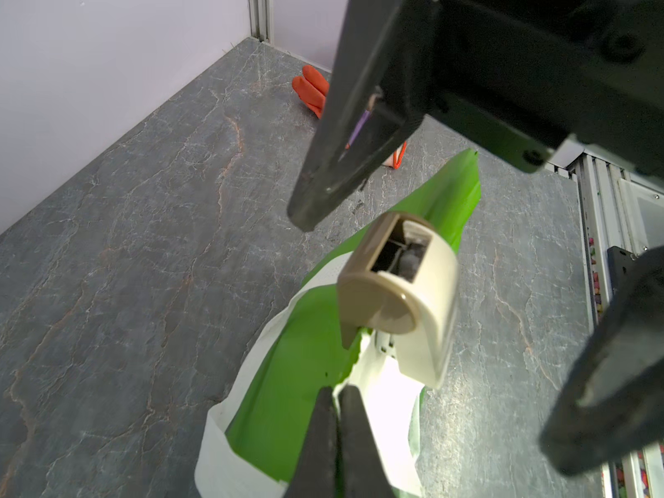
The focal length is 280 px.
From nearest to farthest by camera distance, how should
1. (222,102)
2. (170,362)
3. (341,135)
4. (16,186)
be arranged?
(341,135) < (170,362) < (16,186) < (222,102)

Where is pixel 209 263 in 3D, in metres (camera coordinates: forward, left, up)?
(0.337, 0.148, -0.016)

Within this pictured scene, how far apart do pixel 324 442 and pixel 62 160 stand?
1.508 feet

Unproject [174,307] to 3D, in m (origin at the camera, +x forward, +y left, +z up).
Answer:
(0.308, 0.174, -0.060)

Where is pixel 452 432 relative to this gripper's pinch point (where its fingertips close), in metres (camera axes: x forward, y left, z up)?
(0.202, -0.126, -0.132)

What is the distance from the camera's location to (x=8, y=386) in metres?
0.255

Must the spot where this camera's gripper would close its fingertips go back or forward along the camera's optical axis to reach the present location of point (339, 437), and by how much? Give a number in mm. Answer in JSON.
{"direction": "back", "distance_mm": 17}

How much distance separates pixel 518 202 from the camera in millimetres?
474

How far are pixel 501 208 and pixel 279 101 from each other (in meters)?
0.416

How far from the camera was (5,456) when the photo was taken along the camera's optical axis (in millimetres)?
234

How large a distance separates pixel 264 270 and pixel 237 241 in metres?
0.052

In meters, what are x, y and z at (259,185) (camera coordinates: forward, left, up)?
(0.402, 0.105, 0.086)

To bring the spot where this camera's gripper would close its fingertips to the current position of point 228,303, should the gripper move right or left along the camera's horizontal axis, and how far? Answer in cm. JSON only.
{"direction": "left", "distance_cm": 11.8}

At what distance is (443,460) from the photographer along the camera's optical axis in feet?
0.934

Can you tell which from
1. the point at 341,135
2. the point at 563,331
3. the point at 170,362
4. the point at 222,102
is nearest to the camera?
the point at 341,135

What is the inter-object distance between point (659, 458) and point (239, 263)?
0.530m

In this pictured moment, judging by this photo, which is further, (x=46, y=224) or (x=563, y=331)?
(x=563, y=331)

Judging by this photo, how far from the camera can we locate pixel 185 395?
0.897 ft

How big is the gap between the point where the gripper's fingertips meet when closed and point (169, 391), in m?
0.250

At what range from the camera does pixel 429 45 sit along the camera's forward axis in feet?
0.289

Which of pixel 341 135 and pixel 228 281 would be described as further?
pixel 228 281

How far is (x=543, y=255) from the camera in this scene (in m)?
0.430

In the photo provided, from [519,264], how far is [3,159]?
0.649m

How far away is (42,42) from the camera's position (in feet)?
0.963

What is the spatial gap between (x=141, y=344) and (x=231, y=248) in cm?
13.2

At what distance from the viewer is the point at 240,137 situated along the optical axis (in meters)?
0.439

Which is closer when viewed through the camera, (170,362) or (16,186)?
(170,362)
